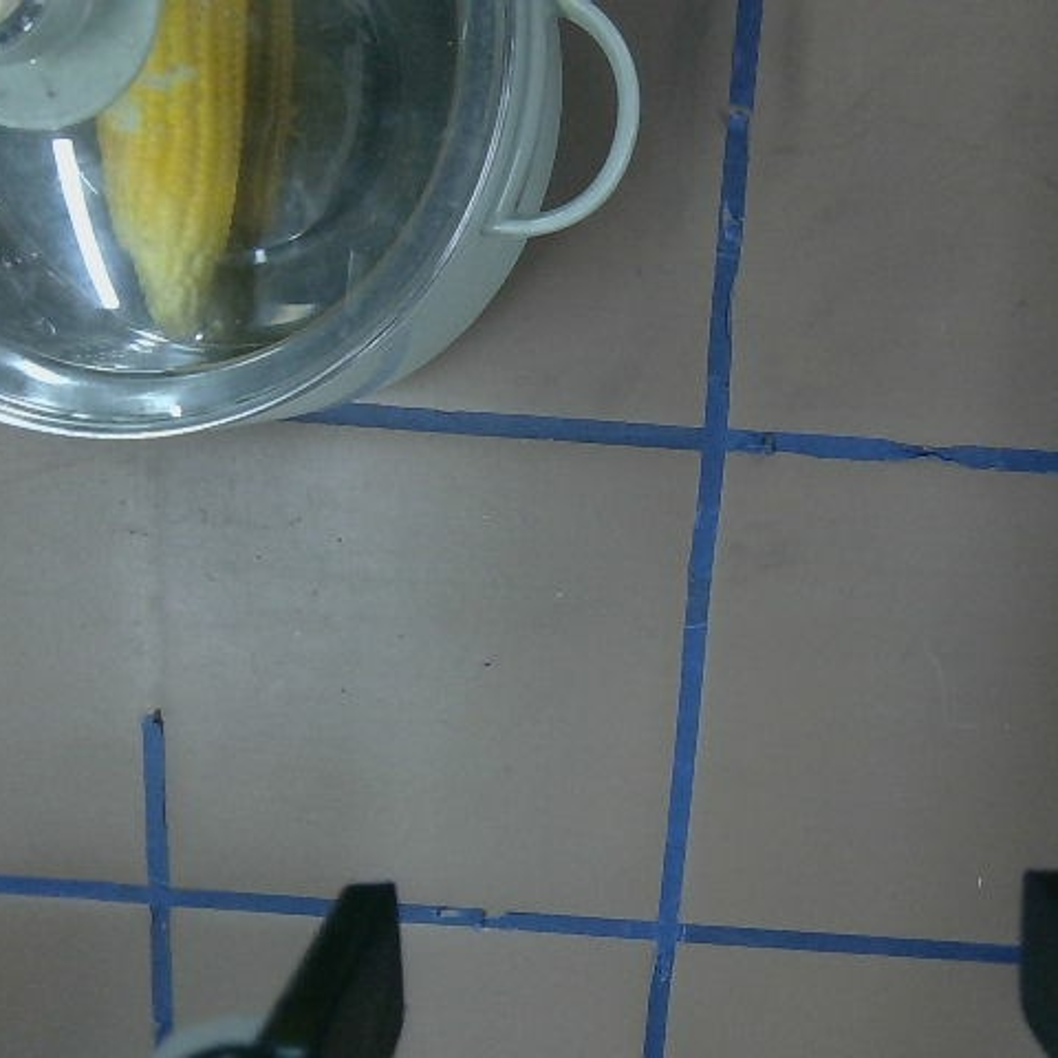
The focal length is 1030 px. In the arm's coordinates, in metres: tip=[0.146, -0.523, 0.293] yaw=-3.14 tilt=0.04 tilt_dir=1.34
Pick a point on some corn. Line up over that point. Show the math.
Corn: pixel (170, 137)
Where the gripper would land: (663, 557)
Error right in the image ≈ -0.160 m
Error up in the image ≈ 0.160 m
Image right, in the arm's axes = (cos(yaw), sin(yaw)) = (cos(-3.14), sin(-3.14)) = (-1.000, -0.002)
Image up, in the arm's axes = (-sin(yaw), cos(yaw)) = (0.002, -1.000)
Move = error right · image right + error up · image up = -0.160 · (-1.000, -0.002) + 0.160 · (0.002, -1.000) = (0.160, -0.160) m
New position = tip + move = (0.146, -0.523) + (0.160, -0.160) = (0.306, -0.683) m
Length of the move = √(0.160² + (-0.160)²) = 0.226 m
Already lined up (within 0.02 m)? 0.226 ≥ 0.02, so no
